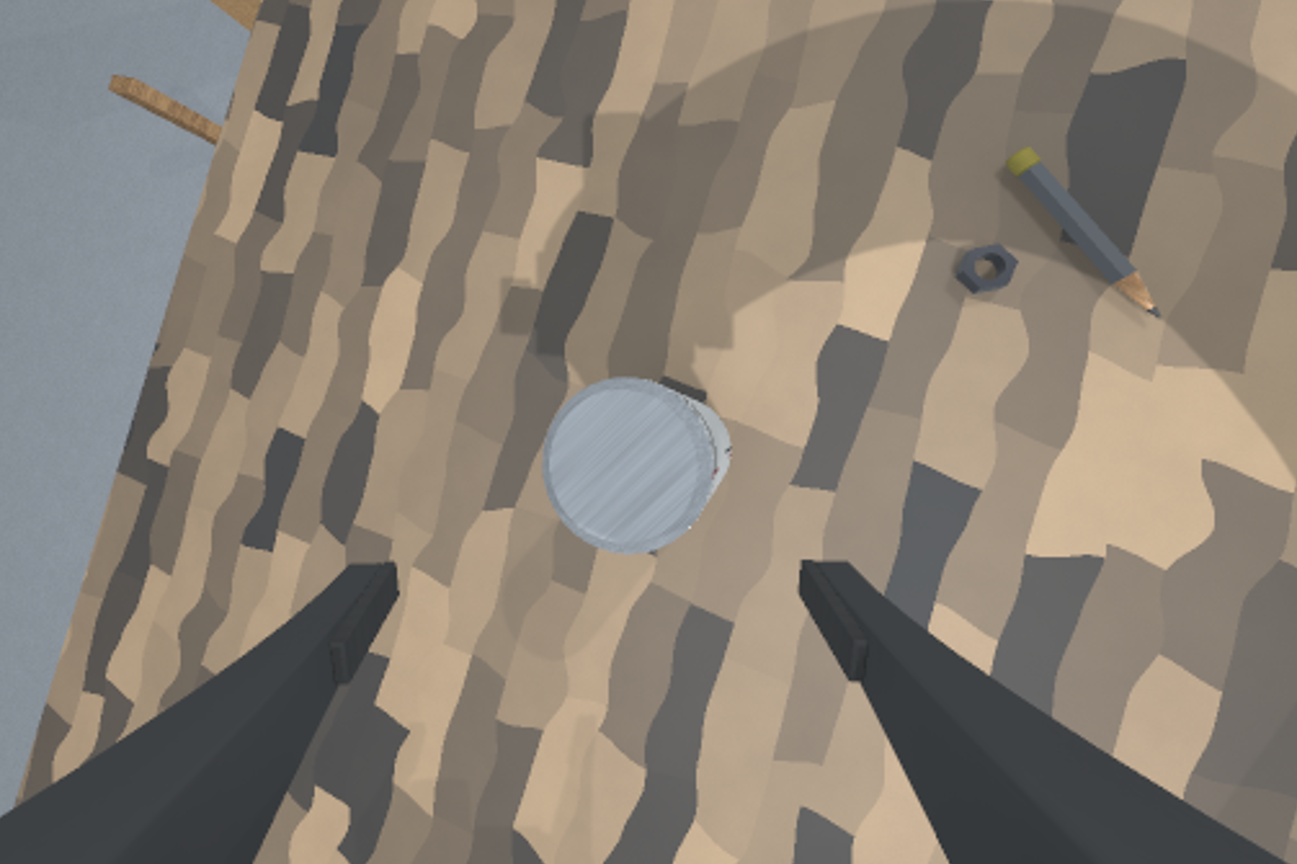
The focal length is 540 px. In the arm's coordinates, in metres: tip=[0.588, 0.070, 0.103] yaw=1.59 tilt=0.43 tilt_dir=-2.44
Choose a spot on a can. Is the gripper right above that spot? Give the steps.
Can: at (633, 462)
Spot straight below the gripper: (655, 522)
Error right in the picture ≈ -0.006 m
Error up in the picture ≈ 0.017 m
Picture right, in the arm's axes = (cos(yaw), sin(yaw)) = (cos(1.59), sin(1.59)) = (-0.019, 1.000)
Picture up, in the arm's axes = (-sin(yaw), cos(yaw)) = (-1.000, -0.019)
Move = error right · picture right + error up · picture up = -0.006 · (-0.019, 1.000) + 0.017 · (-1.000, -0.019) = (-0.017, -0.006) m
Target = tip + move = (0.588, 0.070) + (-0.017, -0.006) = (0.571, 0.064) m
Distance to move = √((-0.017)² + (-0.006)²) = 0.018 m
Lined up (within 0.02 m)? 0.018 < 0.02, so yes
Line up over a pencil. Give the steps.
Pencil: at (1081, 228)
Spot straight below the gripper: (655, 522)
Error right in the picture ≈ 0.169 m
Error up in the picture ≈ 0.113 m
Picture right, in the arm's axes = (cos(yaw), sin(yaw)) = (cos(1.59), sin(1.59)) = (-0.019, 1.000)
Picture up, in the arm's axes = (-sin(yaw), cos(yaw)) = (-1.000, -0.019)
Move = error right · picture right + error up · picture up = 0.169 · (-0.019, 1.000) + 0.113 · (-1.000, -0.019) = (-0.116, 0.167) m
Target = tip + move = (0.588, 0.070) + (-0.116, 0.167) = (0.472, 0.237) m
Distance to move = √((-0.116)² + 0.167²) = 0.203 m
Lined up already (within 0.02 m)? 0.203 ≥ 0.02, so no
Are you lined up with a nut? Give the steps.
Nut: at (996, 259)
Spot straight below the gripper: (655, 522)
Error right in the picture ≈ 0.138 m
Error up in the picture ≈ 0.103 m
Picture right, in the arm's axes = (cos(yaw), sin(yaw)) = (cos(1.59), sin(1.59)) = (-0.019, 1.000)
Picture up, in the arm's axes = (-sin(yaw), cos(yaw)) = (-1.000, -0.019)
Move = error right · picture right + error up · picture up = 0.138 · (-0.019, 1.000) + 0.103 · (-1.000, -0.019) = (-0.106, 0.136) m
Target = tip + move = (0.588, 0.070) + (-0.106, 0.136) = (0.482, 0.206) m
Distance to move = √((-0.106)² + 0.136²) = 0.172 m
Lined up (within 0.02 m)? 0.172 ≥ 0.02, so no
